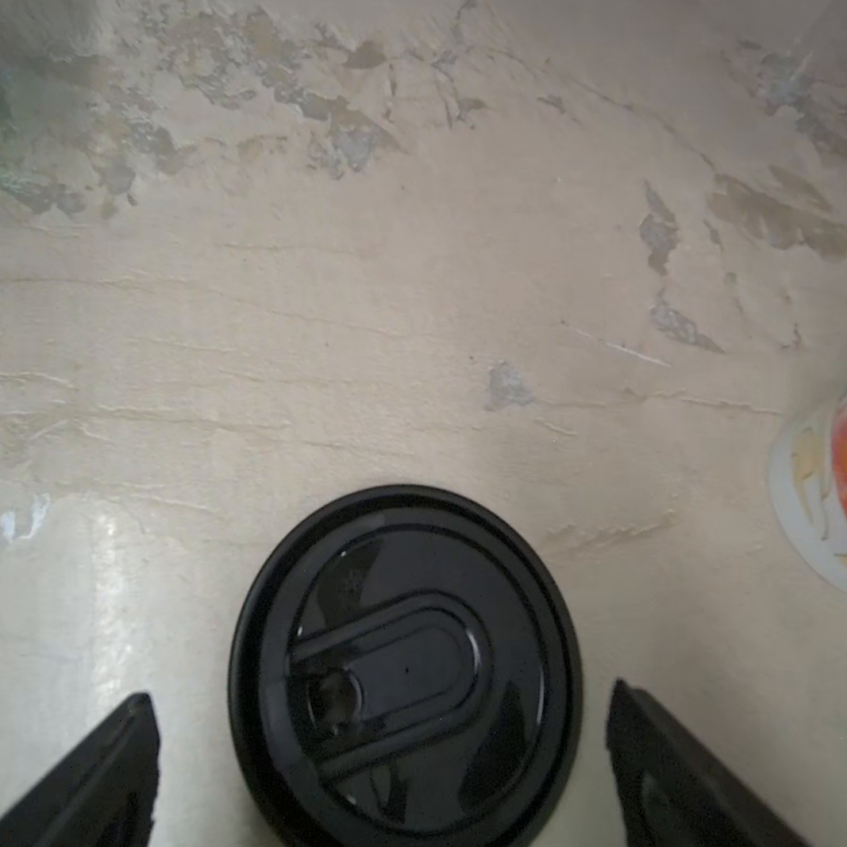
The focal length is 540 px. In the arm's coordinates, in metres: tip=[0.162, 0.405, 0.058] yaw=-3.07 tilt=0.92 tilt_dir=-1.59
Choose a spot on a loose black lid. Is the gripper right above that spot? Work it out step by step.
Loose black lid: at (409, 777)
Spot straight below the gripper: (375, 725)
Offset right in the image: about 0.007 m
Offset up in the image: about -0.010 m
Image right, in the arm's axes = (cos(yaw), sin(yaw)) = (cos(-3.07), sin(-3.07)) = (-0.997, -0.072)
Image up, in the arm's axes = (-sin(yaw), cos(yaw)) = (0.072, -0.997)
Move = offset right * image right + offset up * image up = 0.007 * (-0.997, -0.072) + (-0.010) * (0.072, -0.997) = (-0.008, 0.009) m
New position = tip + move = (0.162, 0.405) + (-0.008, 0.009) = (0.154, 0.414) m
Distance to move = sqrt((-0.008)^2 + 0.009^2) = 0.012 m
Lined up (within 0.02 m)? 0.012 < 0.02, so yes
